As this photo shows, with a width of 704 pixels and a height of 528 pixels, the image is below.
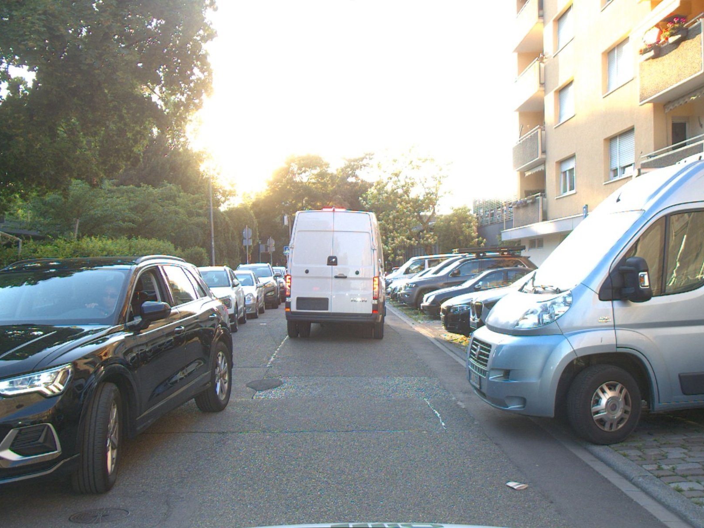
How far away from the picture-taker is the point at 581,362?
21.5 ft

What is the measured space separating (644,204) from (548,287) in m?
1.15

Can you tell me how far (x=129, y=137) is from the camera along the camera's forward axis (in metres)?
18.3

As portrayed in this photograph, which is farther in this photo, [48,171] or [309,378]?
[48,171]

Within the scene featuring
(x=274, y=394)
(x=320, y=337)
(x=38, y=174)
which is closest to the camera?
(x=274, y=394)

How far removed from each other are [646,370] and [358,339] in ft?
29.2

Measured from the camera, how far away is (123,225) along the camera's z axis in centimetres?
3374

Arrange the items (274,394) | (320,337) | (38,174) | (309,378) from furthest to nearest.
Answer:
(38,174) → (320,337) → (309,378) → (274,394)

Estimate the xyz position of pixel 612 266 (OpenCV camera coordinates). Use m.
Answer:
(2.29, 0.02, 6.26)

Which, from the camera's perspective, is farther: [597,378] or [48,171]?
[48,171]

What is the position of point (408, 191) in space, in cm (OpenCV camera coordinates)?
(520, -642, 6599)

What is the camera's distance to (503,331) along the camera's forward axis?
6.99 meters

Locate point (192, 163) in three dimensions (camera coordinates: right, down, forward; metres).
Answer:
(-15.23, -9.13, 67.71)

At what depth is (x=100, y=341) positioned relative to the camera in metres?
4.84

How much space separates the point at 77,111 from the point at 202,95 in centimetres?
311

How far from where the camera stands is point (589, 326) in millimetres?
6219

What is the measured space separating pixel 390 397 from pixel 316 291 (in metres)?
5.89

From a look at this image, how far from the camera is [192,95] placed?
1855cm

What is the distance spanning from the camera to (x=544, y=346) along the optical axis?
6245 millimetres

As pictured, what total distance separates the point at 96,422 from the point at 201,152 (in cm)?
6924

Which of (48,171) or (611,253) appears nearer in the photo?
(611,253)

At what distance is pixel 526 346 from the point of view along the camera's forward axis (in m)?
6.35

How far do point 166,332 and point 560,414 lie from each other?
347 centimetres
